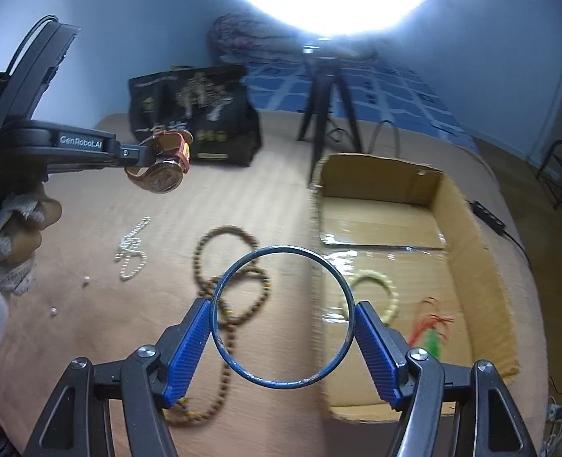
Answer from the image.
Q: Quick one: how much further out is the point at x=249, y=278 than the point at x=275, y=364? [inches]
A: 2.2 in
Q: Which is closer: the point at x=394, y=359, the point at x=185, y=38?
A: the point at x=394, y=359
Q: How far is the point at x=394, y=359 located from the point at x=142, y=42? [inches]
A: 37.2 in
Q: how far the point at x=409, y=381 from the point at x=185, y=38
[inches]
A: 44.9 in
